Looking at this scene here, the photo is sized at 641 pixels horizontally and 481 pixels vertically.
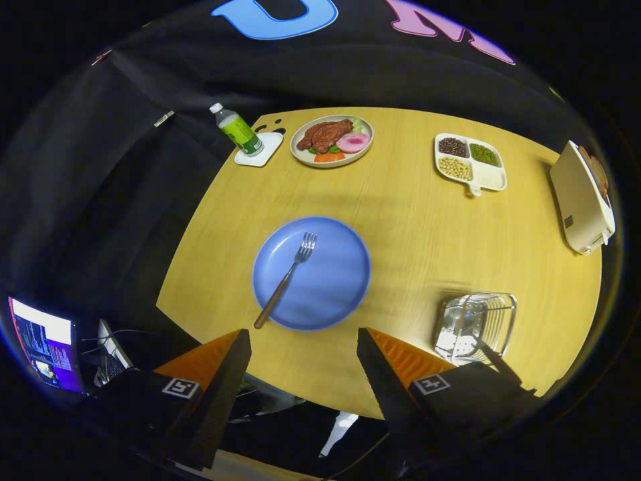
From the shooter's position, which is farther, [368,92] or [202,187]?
[202,187]

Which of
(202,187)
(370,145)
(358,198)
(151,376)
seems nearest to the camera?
(151,376)

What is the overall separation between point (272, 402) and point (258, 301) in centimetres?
99.0

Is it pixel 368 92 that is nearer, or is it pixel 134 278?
pixel 368 92

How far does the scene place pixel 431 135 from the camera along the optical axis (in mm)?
416

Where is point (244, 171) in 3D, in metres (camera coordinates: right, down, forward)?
(-0.199, -0.213, 0.529)

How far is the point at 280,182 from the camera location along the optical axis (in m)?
0.467

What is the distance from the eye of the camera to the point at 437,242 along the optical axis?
31.5 centimetres

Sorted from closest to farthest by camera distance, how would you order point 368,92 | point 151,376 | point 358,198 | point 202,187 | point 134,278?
point 151,376, point 358,198, point 368,92, point 134,278, point 202,187

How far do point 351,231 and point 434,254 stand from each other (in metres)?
0.139

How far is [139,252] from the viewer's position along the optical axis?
0.673m

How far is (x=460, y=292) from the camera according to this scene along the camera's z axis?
0.271m

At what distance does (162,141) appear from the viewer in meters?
0.617

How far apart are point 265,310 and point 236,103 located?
2.680 ft

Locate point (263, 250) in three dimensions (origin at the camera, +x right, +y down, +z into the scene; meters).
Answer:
(-0.099, 0.019, 0.370)

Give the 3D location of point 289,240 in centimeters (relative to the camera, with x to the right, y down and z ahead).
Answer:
(-5.5, 0.0, 38.3)

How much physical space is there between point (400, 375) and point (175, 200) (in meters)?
0.996

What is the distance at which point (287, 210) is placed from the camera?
1.401ft

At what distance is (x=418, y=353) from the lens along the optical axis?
98 mm

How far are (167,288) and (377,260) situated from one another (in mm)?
500

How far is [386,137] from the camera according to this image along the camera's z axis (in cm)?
44.8

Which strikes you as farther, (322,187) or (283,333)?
(322,187)

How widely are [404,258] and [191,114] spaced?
3.165 feet
